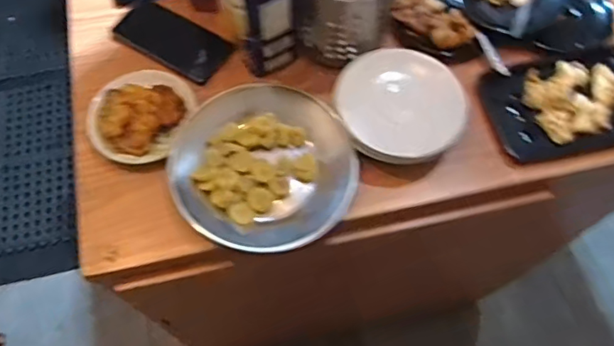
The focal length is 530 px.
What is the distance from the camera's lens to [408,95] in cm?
60.8

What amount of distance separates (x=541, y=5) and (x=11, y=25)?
2127 mm

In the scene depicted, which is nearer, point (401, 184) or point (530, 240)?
point (401, 184)

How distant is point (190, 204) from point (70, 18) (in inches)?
14.03

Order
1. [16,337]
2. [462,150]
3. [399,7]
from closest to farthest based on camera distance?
[462,150] < [399,7] < [16,337]

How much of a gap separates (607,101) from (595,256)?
3.945 feet

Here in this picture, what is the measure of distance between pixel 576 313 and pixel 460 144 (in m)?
1.168

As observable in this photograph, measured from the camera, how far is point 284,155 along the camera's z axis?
2.105ft

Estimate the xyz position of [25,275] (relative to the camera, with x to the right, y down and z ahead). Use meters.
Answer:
(-0.902, 0.329, 1.653)

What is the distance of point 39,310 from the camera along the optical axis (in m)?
1.560

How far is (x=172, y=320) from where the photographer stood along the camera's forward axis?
53.67 inches

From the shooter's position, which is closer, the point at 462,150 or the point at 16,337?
the point at 462,150

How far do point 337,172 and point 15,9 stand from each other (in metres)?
2.321

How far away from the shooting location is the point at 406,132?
61.8 centimetres

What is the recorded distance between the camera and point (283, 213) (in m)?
0.627

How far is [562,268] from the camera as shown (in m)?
1.594

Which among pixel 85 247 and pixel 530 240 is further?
pixel 530 240

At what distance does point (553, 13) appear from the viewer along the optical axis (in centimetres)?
71.8

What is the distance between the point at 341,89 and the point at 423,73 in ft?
0.313

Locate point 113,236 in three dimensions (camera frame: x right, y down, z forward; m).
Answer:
(-0.227, 0.074, 0.607)

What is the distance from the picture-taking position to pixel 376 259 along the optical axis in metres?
1.538

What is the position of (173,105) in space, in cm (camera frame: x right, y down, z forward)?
(-16.6, -8.3, 64.1)

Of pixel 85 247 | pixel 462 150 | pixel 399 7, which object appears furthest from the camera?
pixel 399 7
